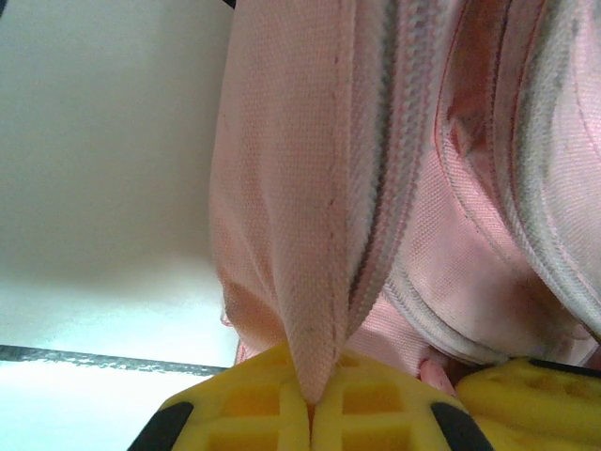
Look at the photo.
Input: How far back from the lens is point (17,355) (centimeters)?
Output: 9
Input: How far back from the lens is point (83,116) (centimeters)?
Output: 8
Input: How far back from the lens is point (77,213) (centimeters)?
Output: 9
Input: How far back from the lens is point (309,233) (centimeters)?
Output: 6
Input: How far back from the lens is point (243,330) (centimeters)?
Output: 10
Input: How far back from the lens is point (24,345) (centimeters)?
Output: 9
